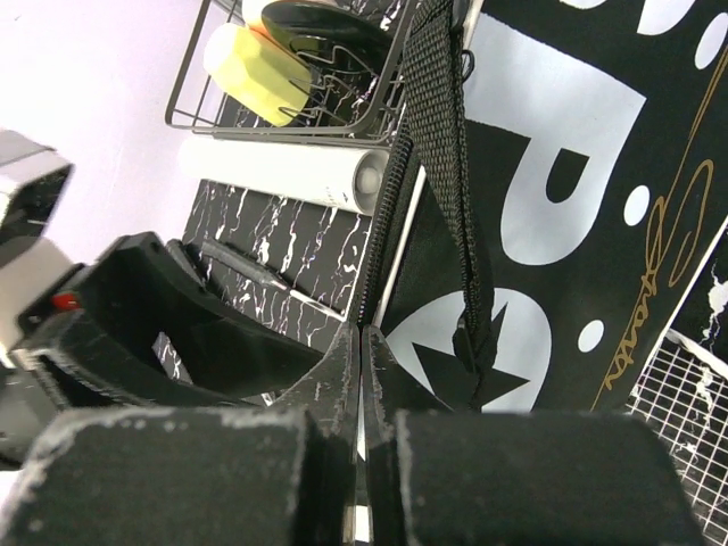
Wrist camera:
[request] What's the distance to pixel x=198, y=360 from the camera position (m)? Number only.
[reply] 0.232
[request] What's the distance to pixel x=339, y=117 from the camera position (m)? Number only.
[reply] 0.542
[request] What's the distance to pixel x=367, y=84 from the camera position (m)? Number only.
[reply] 0.512
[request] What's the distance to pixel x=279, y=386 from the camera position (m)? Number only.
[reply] 0.245
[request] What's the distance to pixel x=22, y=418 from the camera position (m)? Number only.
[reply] 0.170
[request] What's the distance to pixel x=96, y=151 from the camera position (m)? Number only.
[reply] 0.671
